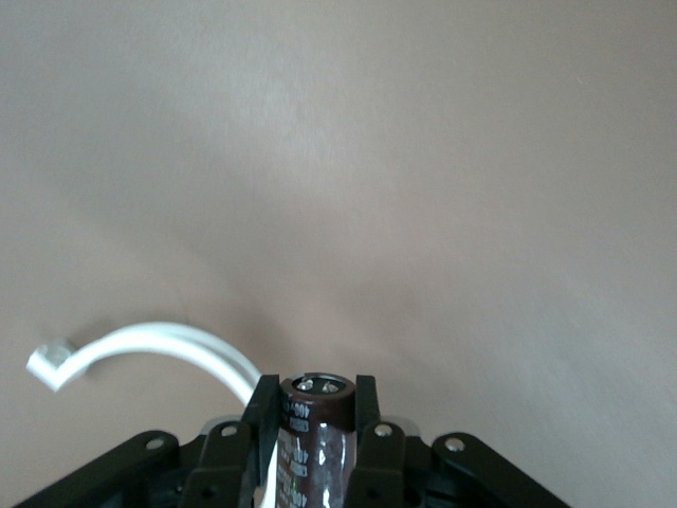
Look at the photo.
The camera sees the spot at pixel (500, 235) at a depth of twenty-four centimetres.
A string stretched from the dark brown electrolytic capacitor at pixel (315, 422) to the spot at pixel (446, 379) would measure fourteen centimetres.
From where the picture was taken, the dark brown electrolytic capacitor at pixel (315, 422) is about fourteen centimetres away.
